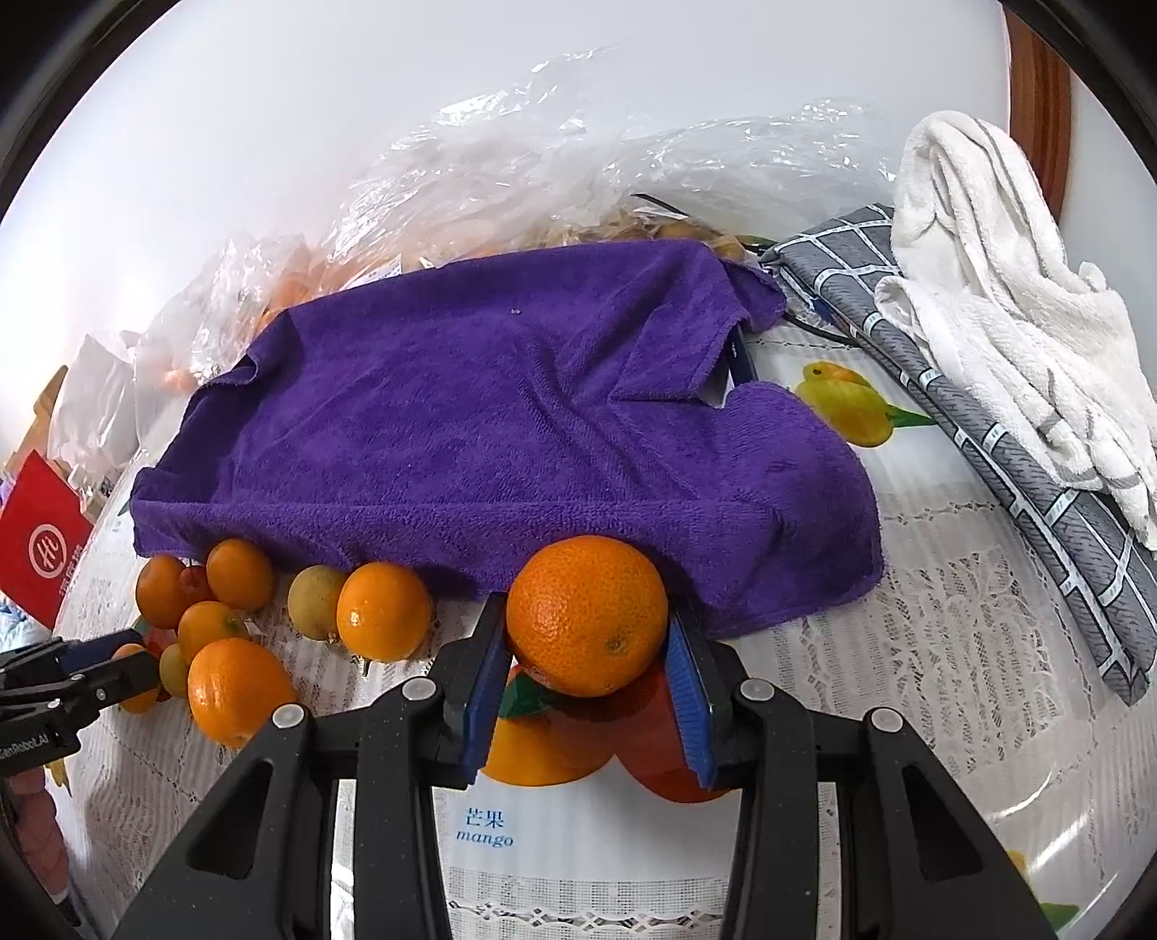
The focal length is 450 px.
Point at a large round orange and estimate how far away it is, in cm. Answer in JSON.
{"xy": [588, 625], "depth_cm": 9.3}
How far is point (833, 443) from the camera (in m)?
0.122
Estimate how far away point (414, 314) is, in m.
0.275
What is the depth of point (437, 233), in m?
0.280
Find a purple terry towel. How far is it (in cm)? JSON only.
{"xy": [463, 433], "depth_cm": 19.5}
